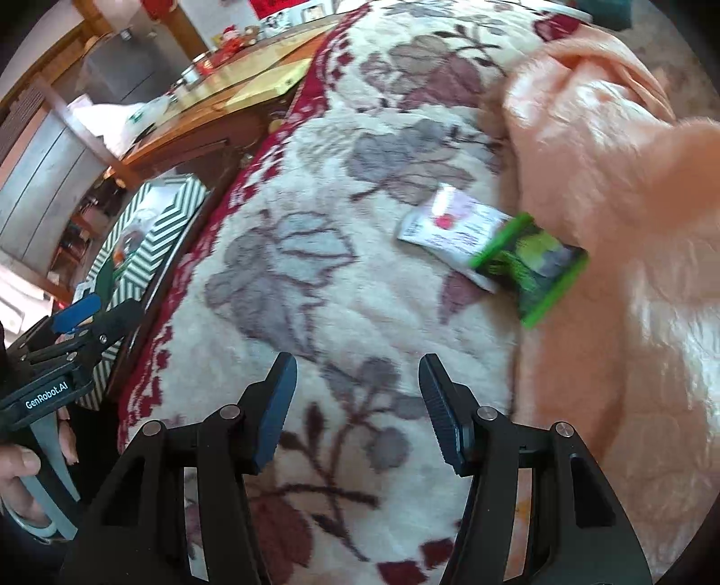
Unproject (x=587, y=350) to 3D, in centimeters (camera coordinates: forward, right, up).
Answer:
(12.3, 14.2, -3.5)

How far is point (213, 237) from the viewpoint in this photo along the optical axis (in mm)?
273

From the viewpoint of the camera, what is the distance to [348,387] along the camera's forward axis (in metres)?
0.166

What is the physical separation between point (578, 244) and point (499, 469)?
0.152m

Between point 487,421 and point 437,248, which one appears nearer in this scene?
point 487,421

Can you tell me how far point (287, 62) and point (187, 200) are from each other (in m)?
0.509

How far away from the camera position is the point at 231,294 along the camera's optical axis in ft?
0.679

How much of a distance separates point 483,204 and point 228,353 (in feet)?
0.731

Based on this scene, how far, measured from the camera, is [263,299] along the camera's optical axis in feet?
0.642

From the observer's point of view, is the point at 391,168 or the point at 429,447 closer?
the point at 429,447

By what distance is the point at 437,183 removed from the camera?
0.217 meters

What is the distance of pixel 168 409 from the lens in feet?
0.642

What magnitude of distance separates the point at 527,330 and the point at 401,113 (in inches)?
10.72

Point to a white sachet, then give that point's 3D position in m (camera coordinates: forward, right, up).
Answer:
[450, 225], at (0.178, 0.064, 0.047)

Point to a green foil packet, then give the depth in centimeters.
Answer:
[536,266], 13.7 centimeters

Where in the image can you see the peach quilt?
[608,180]

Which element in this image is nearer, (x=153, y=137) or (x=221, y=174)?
(x=221, y=174)

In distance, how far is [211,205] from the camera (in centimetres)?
31.2

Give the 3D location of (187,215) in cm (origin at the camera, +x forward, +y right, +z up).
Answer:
(28.2, -20.5, 9.5)

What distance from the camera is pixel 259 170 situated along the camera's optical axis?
11.74 inches
